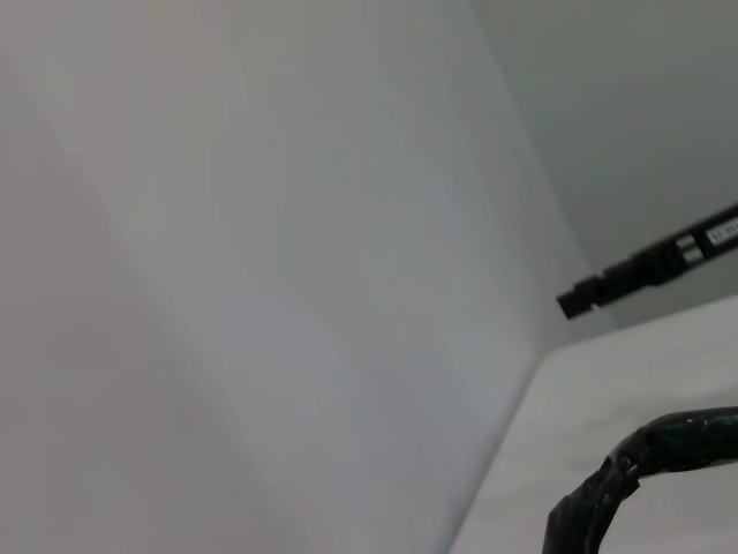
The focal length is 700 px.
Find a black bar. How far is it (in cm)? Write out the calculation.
Location: (662, 262)
Edges: (645, 248), (662, 283)
Apparent size = sqrt((662 - 645)^2 + (283 - 248)^2) = 39 px
Actual size: about 2.7 cm
Depth = focal length * actual size / apparent size = 700 * 2.7 / 39 = 48.5 cm
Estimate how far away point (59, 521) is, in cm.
29.9
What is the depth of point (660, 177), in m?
0.891
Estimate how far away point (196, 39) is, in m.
0.430
